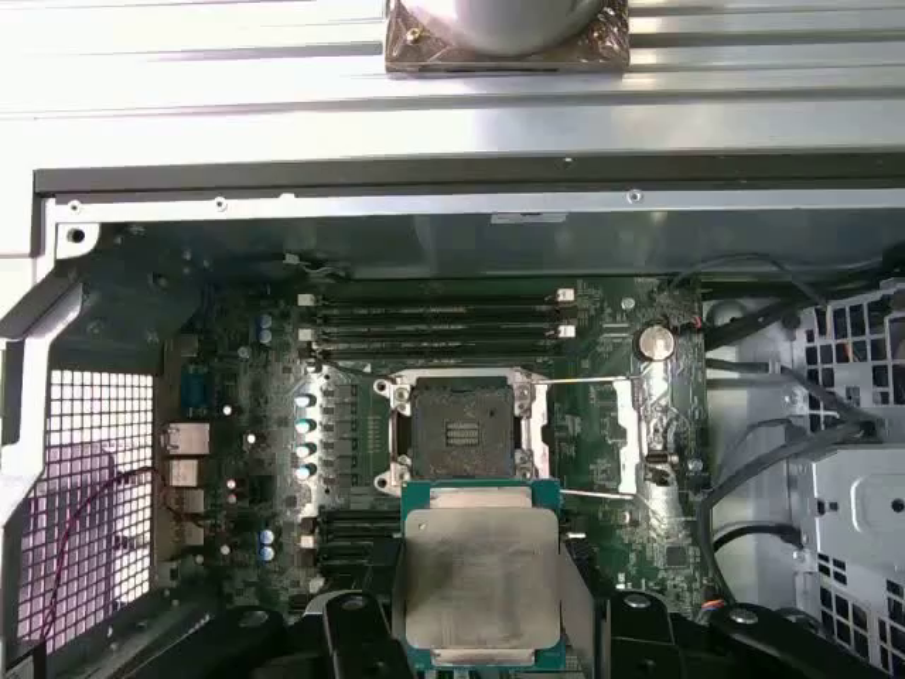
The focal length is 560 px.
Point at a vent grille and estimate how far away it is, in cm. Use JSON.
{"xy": [99, 410], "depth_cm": 25.1}
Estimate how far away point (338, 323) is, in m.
0.331
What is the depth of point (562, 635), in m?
0.153
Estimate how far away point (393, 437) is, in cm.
32.4
